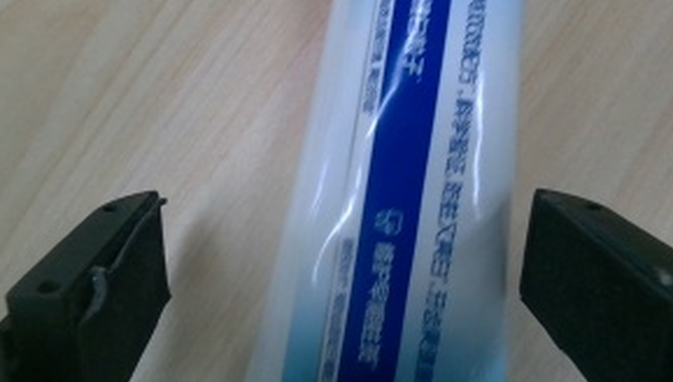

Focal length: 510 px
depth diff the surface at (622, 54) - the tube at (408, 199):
0.032 m.
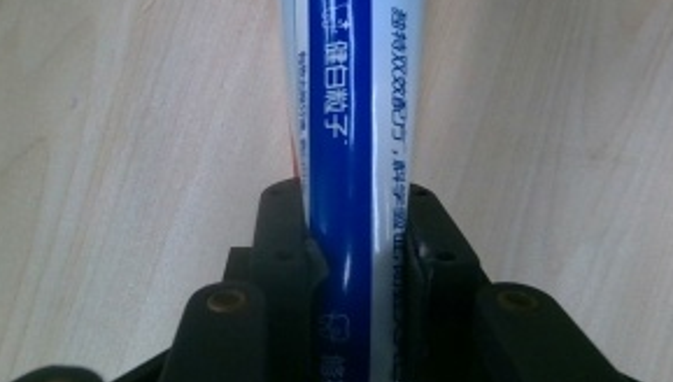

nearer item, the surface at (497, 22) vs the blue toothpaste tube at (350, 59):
The blue toothpaste tube at (350, 59).
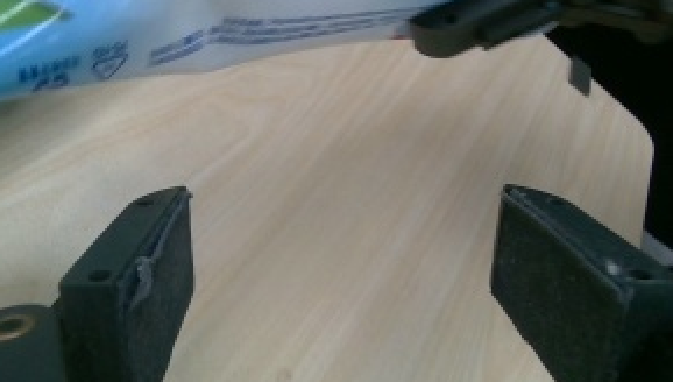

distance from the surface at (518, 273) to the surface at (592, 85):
0.431 m.
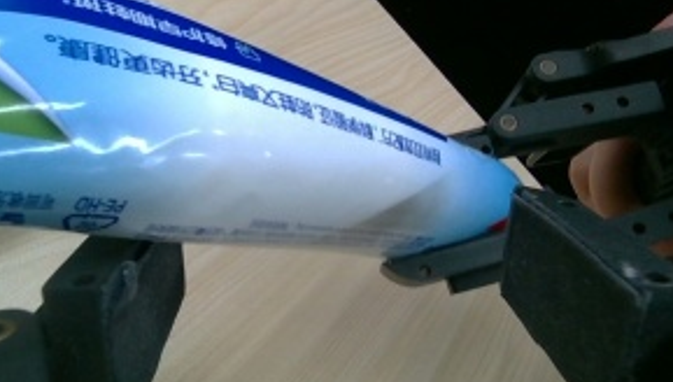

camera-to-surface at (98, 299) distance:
0.064 m.
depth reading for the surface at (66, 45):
0.059 m.
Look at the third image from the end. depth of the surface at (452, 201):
0.165 m.
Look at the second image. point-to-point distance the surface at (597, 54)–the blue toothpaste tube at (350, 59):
0.128 m.
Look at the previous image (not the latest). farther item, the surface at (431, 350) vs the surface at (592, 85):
The surface at (592, 85).
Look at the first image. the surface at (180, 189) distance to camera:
0.119 m.
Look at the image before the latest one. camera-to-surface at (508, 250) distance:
0.099 m.
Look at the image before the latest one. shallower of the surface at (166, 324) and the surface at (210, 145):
The surface at (166, 324).
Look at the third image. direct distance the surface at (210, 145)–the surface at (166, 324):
0.152 m.
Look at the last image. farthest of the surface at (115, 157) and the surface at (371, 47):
The surface at (371, 47).
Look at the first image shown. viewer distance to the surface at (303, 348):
0.100 m.
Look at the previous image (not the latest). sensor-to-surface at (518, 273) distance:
0.096 m.
